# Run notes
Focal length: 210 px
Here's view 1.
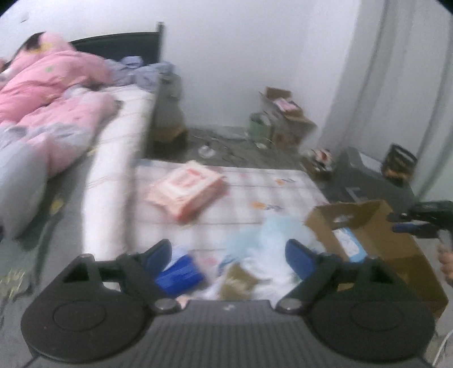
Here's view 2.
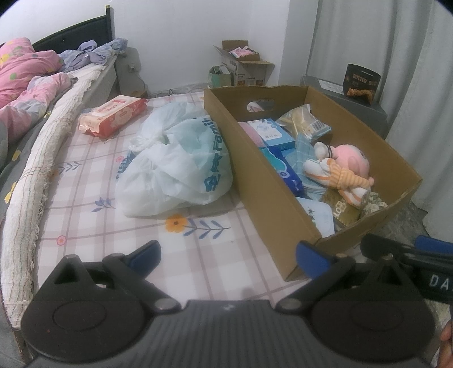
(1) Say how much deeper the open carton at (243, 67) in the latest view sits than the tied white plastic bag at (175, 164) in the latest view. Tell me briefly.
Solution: Roughly 125.4 centimeters farther from the camera.
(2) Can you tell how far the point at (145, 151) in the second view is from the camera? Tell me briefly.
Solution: It's 29.9 centimeters away.
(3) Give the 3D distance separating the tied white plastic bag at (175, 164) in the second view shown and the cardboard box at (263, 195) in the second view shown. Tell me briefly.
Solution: Roughly 12.2 centimeters.
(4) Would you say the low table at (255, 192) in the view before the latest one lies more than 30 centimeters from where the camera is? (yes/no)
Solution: yes
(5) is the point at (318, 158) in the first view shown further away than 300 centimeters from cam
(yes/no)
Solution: no
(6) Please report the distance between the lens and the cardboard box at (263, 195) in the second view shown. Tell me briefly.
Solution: Roughly 26.5 centimeters.
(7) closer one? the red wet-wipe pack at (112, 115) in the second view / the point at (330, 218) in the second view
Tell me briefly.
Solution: The point at (330, 218) in the second view is the nearer one.
